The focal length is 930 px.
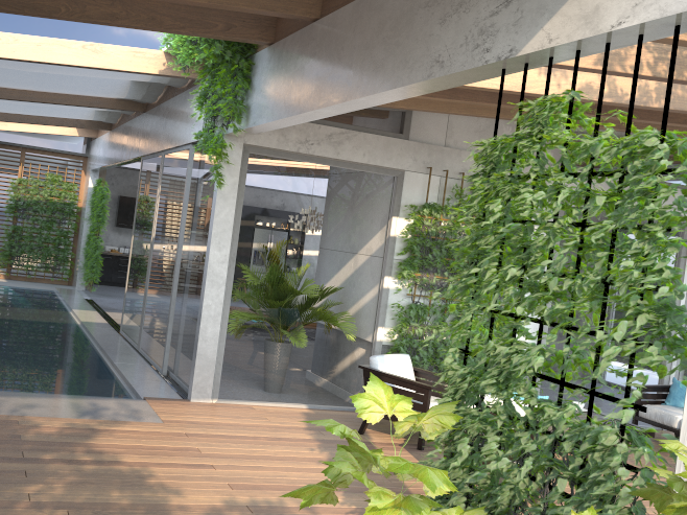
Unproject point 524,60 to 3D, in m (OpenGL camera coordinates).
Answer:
(0.83, 0.90, -4.24)

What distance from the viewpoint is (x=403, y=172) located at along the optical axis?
10024 mm

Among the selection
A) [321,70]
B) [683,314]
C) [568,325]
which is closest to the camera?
[683,314]

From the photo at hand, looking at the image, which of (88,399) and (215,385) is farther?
(215,385)

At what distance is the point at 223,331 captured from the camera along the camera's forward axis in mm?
9408

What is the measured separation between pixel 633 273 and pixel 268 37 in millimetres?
5370

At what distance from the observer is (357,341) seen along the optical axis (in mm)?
9997

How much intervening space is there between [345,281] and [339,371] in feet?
3.18

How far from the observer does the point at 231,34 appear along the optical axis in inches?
310

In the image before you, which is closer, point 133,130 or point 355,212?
point 355,212

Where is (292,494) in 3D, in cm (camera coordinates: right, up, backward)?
(-11, -50, -196)

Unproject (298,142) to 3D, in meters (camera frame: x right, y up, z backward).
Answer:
(-0.47, 1.19, -9.56)

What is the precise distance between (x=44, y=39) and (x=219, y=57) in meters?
2.50

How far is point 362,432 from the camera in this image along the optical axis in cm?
879

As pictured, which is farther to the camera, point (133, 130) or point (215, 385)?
point (133, 130)

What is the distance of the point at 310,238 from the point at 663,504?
738 centimetres

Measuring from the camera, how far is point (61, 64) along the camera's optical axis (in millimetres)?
9912

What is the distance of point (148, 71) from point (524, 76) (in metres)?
6.77

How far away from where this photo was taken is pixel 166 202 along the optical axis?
11850 millimetres

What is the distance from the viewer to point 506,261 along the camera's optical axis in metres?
4.23

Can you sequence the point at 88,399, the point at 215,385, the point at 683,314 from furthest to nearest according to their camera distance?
the point at 215,385 > the point at 88,399 > the point at 683,314

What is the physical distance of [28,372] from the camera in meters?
10.2

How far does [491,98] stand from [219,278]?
320 cm
